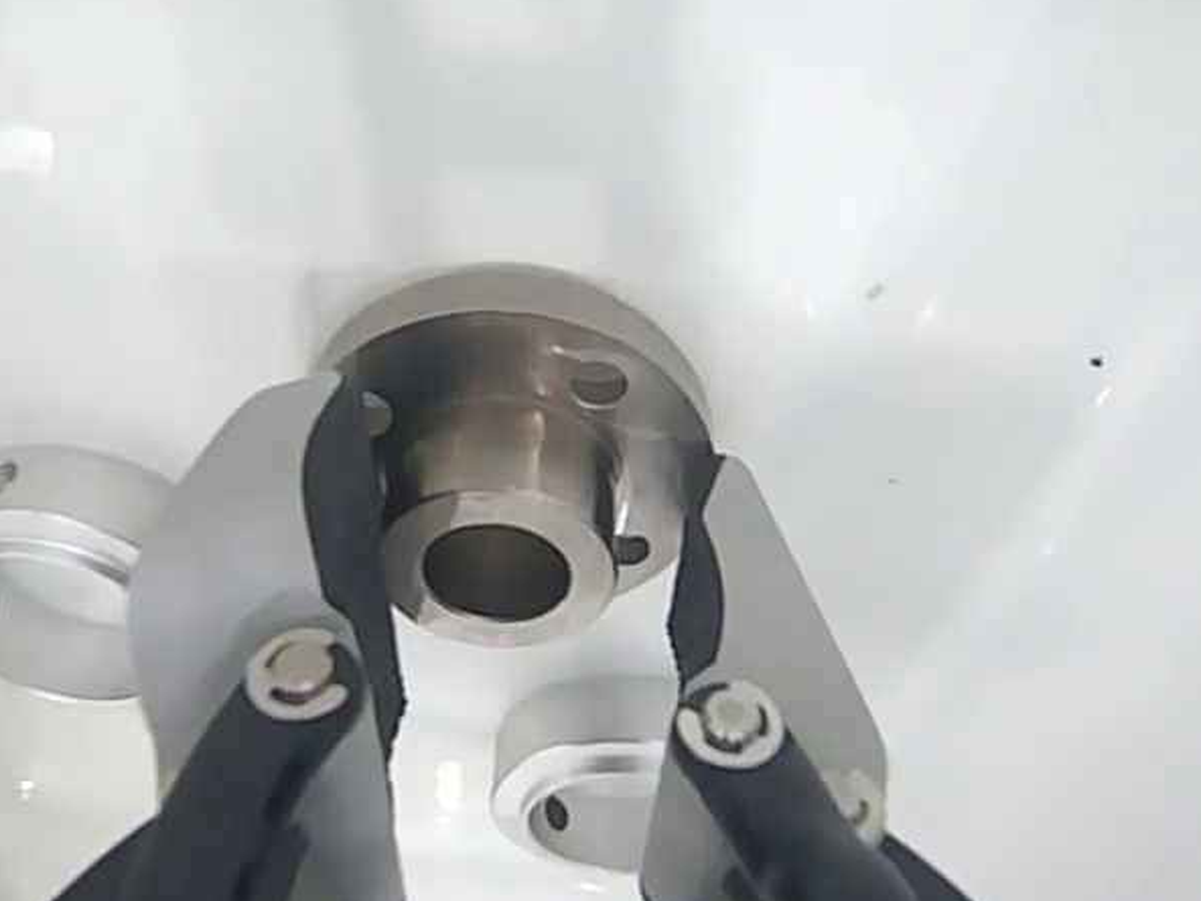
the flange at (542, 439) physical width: 4.0cm.
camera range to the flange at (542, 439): 11.8cm.
